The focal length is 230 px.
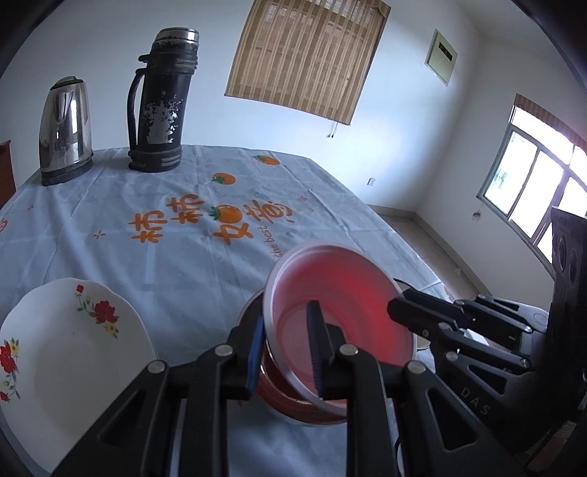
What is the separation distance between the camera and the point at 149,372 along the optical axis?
0.200 ft

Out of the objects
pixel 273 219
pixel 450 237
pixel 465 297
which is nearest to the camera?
pixel 273 219

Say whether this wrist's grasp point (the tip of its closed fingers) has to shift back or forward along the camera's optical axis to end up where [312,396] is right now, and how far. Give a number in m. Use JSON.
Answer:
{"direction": "back", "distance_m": 0.041}

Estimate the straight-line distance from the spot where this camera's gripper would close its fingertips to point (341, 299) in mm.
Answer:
63

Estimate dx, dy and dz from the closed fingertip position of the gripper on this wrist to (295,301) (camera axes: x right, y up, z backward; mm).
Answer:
(7, -4, -37)

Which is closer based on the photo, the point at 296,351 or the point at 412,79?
the point at 296,351

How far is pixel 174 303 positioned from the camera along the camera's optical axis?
20.7cm

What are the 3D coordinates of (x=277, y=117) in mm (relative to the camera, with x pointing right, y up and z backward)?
(-74, 1095, -1616)

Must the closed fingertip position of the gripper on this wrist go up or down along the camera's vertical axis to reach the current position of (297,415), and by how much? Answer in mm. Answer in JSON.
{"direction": "down", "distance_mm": 60}

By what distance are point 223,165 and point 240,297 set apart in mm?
398

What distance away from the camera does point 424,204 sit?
2.90 meters

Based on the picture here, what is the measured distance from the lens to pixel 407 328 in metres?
0.14

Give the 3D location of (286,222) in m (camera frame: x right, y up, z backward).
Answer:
(0.000, 0.050, -0.387)

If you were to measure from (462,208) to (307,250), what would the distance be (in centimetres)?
332.1

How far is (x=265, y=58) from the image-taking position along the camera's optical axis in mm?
1236

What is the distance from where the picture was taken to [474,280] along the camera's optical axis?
2.21 m

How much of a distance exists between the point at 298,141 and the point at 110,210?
5.997 feet

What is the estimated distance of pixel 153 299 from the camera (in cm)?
20.0

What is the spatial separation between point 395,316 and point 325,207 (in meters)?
0.37

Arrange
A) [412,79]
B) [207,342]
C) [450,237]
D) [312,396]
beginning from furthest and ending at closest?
[450,237] → [412,79] → [207,342] → [312,396]

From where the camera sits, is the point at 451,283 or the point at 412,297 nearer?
the point at 412,297

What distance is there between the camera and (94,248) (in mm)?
215

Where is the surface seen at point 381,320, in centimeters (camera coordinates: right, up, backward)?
(7.3, -5.4, -15.8)

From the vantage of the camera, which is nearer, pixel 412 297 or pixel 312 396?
pixel 312 396

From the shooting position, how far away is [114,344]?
0.13 m

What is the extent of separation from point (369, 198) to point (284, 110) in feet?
4.91

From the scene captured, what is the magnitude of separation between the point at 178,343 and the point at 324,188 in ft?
1.69
